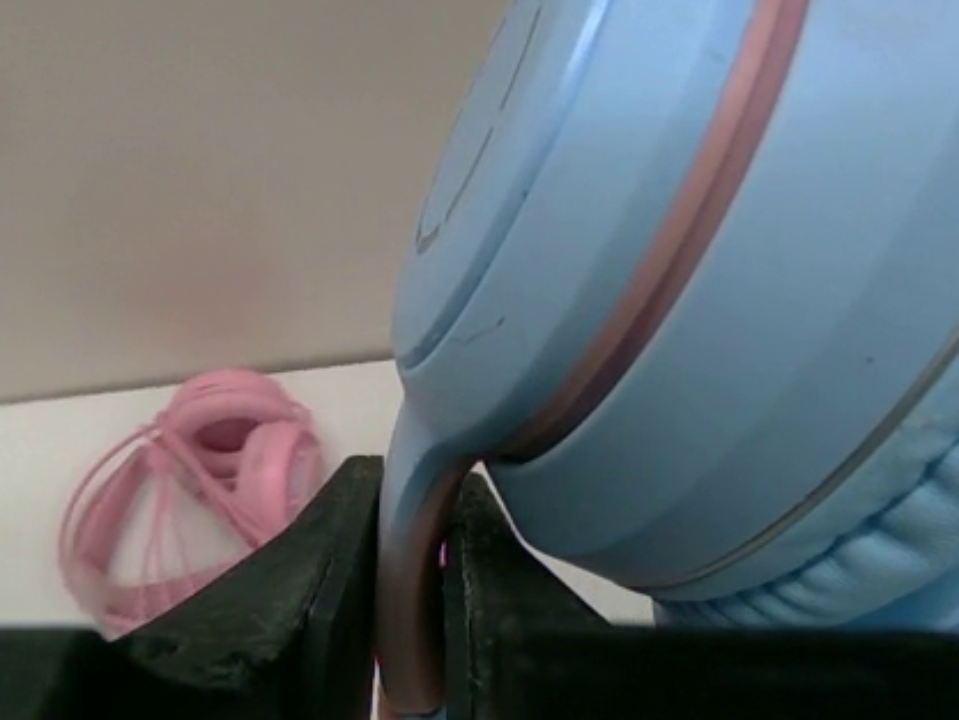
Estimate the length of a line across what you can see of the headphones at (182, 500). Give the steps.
True size ≈ 21.1 cm
Opposite edges: (74, 596), (293, 403)
Size in the image = √((293 - 74)² + (596 - 403)²) = 292 px
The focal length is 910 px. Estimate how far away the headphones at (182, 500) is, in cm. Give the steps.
Distance from the camera = focal length · true size / size in the image = 910 · 21.1 / 292 = 65.8 cm
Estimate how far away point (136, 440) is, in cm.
74.1
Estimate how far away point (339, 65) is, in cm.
60.3
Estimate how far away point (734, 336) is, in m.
0.09
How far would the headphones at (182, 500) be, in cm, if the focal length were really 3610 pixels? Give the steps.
Distance from the camera = focal length · true size / size in the image = 3610 · 21.1 / 292 = 260.9 cm
